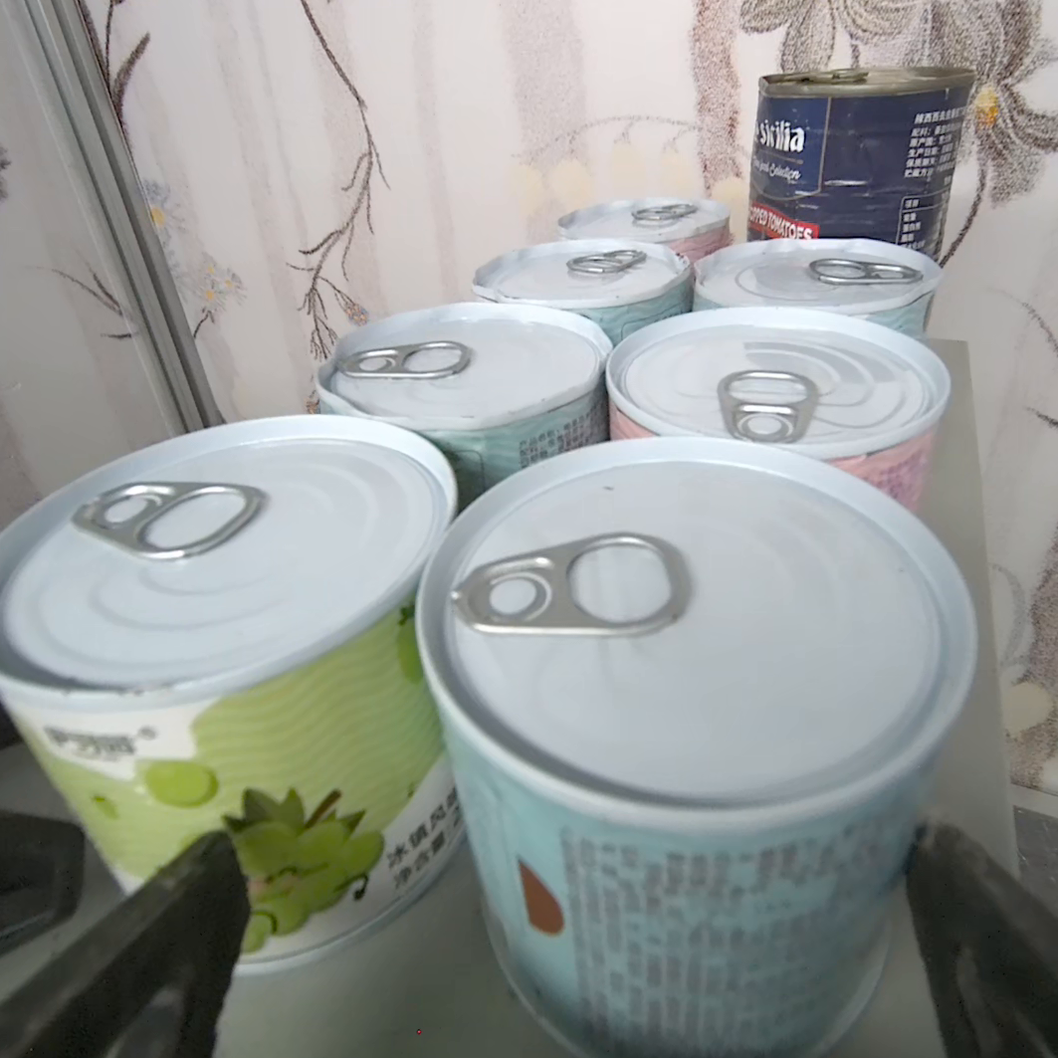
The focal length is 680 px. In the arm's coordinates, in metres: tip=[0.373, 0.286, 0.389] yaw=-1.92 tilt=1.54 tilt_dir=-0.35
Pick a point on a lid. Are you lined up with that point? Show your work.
Lid: at (819, 382)
Going straight down, the gripper lands at: (568, 871)
Gap right in the picture ≈ 0.060 m
Gap up in the picture ≈ 0.084 m
Picture right, in the arm's axes = (cos(yaw), sin(yaw)) = (cos(-1.92), sin(-1.92)) = (-0.342, -0.940)
Picture up, in the arm's axes = (-sin(yaw), cos(yaw)) = (0.940, -0.342)
Move = gap right × picture right + gap up × picture up = 0.060 × (-0.342, -0.940) + 0.084 × (0.940, -0.342) = (0.058, -0.085) m
New position = tip + move = (0.373, 0.286) + (0.058, -0.085) = (0.431, 0.201) m
Length of the move = √(0.058² + (-0.085)²) = 0.103 m
Lined up (within 0.02 m)? 0.103 ≥ 0.02, so no
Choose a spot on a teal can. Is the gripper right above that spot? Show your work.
Teal can: at (620, 283)
Going straight down, the gripper lands at: (568, 871)
Gap right in the picture ≈ 0.021 m
Gap up in the picture ≈ 0.164 m
Picture right, in the arm's axes = (cos(yaw), sin(yaw)) = (cos(-1.92), sin(-1.92)) = (-0.342, -0.940)
Picture up, in the arm's axes = (-sin(yaw), cos(yaw)) = (0.940, -0.342)
Move = gap right × picture right + gap up × picture up = 0.021 × (-0.342, -0.940) + 0.164 × (0.940, -0.342) = (0.147, -0.076) m
New position = tip + move = (0.373, 0.286) + (0.147, -0.076) = (0.520, 0.210) m
Length of the move = √(0.147² + (-0.076)²) = 0.165 m
Lined up (within 0.02 m)? 0.165 ≥ 0.02, so no
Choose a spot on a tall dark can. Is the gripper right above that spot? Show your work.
Tall dark can: at (859, 133)
Going straight down, the gripper lands at: (568, 871)
Gap right in the picture ≈ 0.104 m
Gap up in the picture ≈ 0.189 m
Picture right, in the arm's axes = (cos(yaw), sin(yaw)) = (cos(-1.92), sin(-1.92)) = (-0.342, -0.940)
Picture up, in the arm's axes = (-sin(yaw), cos(yaw)) = (0.940, -0.342)
Move = gap right × picture right + gap up × picture up = 0.104 × (-0.342, -0.940) + 0.189 × (0.940, -0.342) = (0.142, -0.162) m
New position = tip + move = (0.373, 0.286) + (0.142, -0.162) = (0.515, 0.124) m
Length of the move = √(0.142² + (-0.162)²) = 0.215 m
Lined up (within 0.02 m)? 0.215 ≥ 0.02, so no
